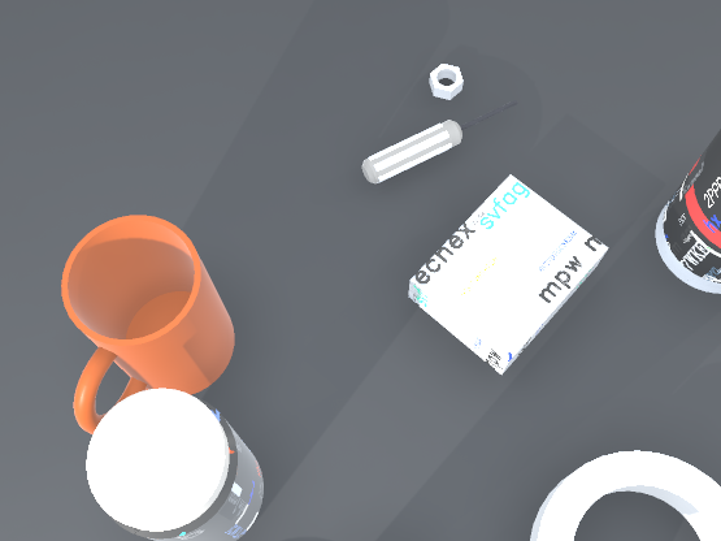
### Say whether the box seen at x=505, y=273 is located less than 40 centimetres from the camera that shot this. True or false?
false

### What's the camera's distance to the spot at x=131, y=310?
49.1 centimetres

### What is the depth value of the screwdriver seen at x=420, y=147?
52.3 centimetres

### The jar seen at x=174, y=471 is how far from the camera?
35.1 centimetres

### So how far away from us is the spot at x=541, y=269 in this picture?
47.8 centimetres

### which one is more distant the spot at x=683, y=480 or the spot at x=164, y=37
the spot at x=164, y=37

